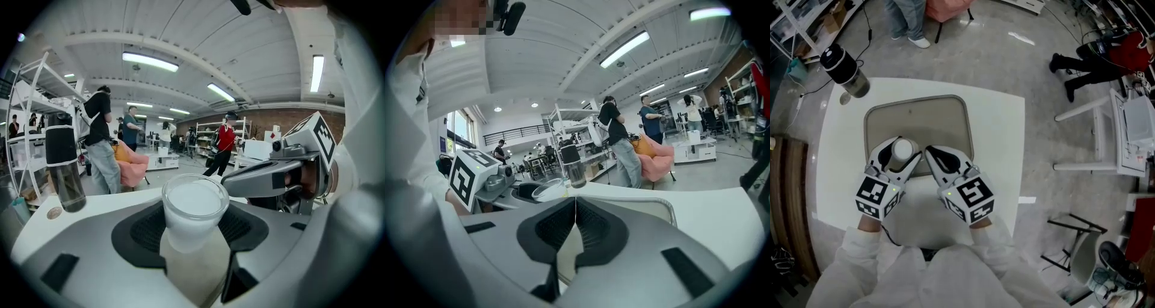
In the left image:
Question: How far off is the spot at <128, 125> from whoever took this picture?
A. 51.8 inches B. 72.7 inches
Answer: B.

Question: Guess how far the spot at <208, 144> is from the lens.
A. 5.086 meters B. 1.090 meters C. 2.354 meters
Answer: A.

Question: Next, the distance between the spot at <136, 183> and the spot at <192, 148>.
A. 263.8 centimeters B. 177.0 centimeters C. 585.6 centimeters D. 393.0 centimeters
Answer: D.

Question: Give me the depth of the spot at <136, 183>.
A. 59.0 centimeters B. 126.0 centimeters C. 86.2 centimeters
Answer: B.

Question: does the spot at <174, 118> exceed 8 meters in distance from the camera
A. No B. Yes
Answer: A.

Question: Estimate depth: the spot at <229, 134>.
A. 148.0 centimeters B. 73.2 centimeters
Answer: A.

